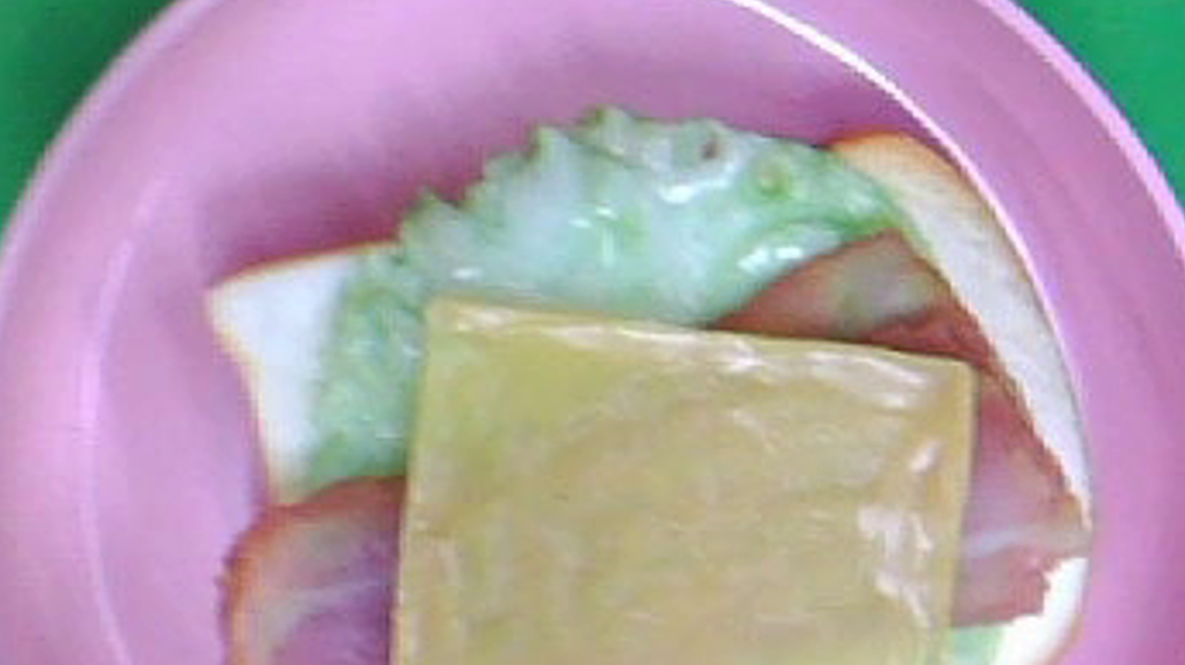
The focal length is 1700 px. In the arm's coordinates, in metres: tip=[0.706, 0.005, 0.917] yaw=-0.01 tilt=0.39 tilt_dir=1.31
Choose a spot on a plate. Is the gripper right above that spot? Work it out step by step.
Plate: at (452, 5)
Where the gripper would land: (419, 365)
Gap right in the picture ~ 0.005 m
Gap up in the picture ~ 0.059 m
Picture right, in the arm's axes = (cos(yaw), sin(yaw)) = (cos(-0.01), sin(-0.01)) = (1.000, -0.010)
Picture up, in the arm's axes = (-sin(yaw), cos(yaw)) = (0.010, 1.000)
Move = gap right * picture right + gap up * picture up = 0.005 * (1.000, -0.010) + 0.059 * (0.010, 1.000) = (0.006, 0.059) m
Goal = tip + move = (0.706, 0.005) + (0.006, 0.059) = (0.712, 0.064) m
Distance to move = sqrt(0.006**2 + 0.059**2) = 0.059 m
Lined up (within 0.02 m)? 0.059 >= 0.02, so no
